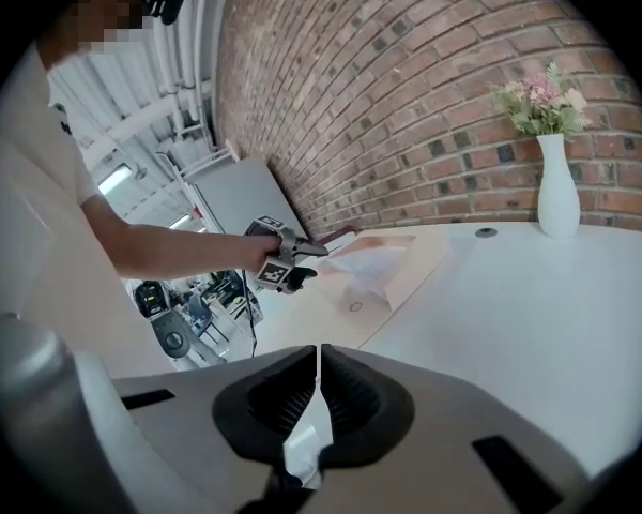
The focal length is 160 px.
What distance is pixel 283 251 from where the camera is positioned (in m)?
0.32

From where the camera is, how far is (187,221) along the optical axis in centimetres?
387.9

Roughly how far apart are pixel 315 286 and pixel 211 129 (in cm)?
271.4

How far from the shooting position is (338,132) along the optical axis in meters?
0.62

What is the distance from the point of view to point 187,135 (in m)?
1.50

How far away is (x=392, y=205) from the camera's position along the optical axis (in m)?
0.65

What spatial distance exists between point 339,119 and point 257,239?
64.6 cm

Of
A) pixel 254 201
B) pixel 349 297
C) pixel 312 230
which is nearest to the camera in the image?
pixel 349 297

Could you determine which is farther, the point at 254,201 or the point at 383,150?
the point at 254,201

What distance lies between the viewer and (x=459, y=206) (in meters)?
0.43

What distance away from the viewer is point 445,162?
0.39m

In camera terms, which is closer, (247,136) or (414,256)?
(414,256)

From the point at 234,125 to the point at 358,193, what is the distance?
1607mm

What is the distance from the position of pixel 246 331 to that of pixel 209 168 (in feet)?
7.26

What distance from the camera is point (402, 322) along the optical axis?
0.27m

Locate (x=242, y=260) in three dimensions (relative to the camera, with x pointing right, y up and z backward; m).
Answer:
(-0.140, -0.006, -0.271)

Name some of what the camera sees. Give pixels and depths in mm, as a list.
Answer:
- sheet [368,261]: 515 mm

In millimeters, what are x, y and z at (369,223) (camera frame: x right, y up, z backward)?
(254, 176, -821)
